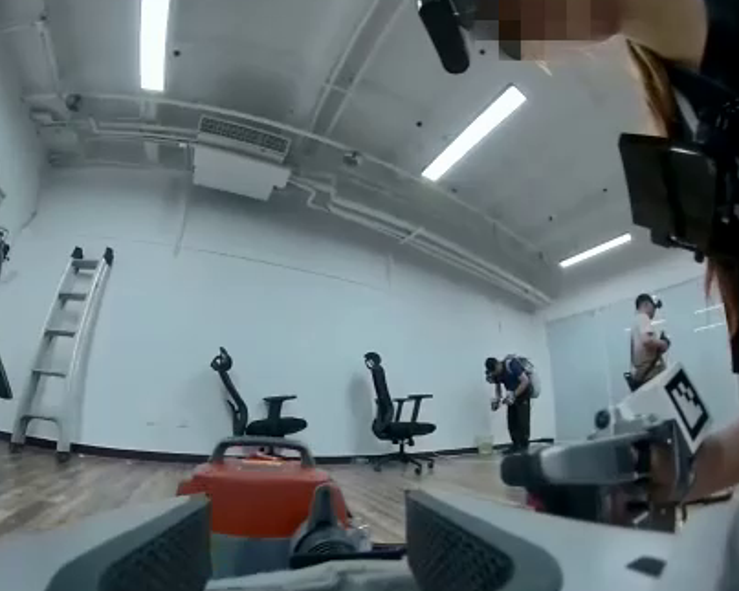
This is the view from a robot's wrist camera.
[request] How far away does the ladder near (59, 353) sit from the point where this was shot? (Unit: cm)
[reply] 148.5 cm from the camera.
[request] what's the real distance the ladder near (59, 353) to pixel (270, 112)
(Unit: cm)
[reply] Around 322.0 cm, point to point.
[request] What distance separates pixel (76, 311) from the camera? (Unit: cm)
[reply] 172.6 cm.
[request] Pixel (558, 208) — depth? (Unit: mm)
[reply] About 4530 mm from the camera.
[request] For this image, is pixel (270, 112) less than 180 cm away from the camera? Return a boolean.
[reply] false
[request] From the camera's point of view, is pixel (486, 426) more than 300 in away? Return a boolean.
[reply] false
